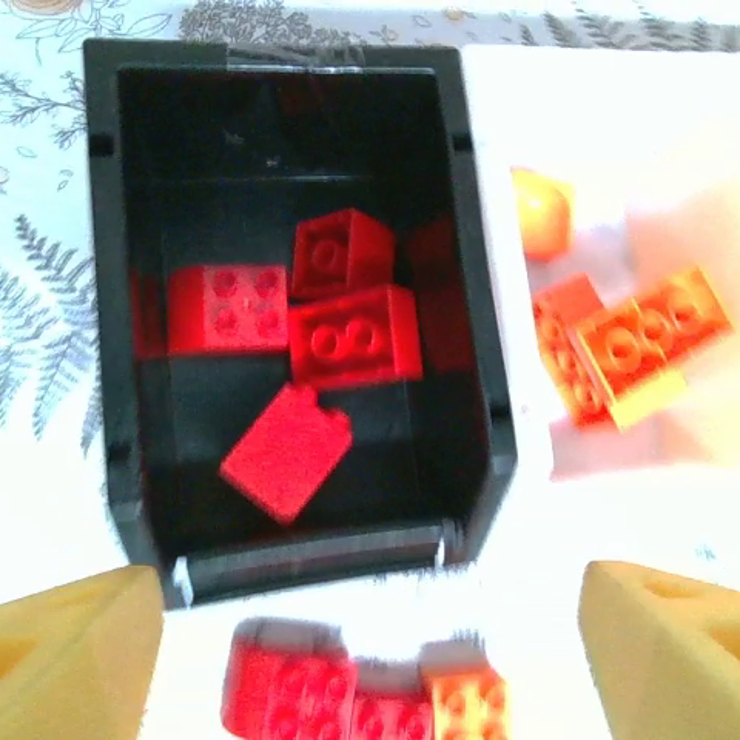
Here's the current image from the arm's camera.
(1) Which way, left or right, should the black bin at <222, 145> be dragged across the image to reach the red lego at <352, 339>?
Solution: Right.
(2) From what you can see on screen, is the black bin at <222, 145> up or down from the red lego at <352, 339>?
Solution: Up.
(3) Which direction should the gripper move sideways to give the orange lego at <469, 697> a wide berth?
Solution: Left.
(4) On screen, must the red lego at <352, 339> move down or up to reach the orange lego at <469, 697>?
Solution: Down.
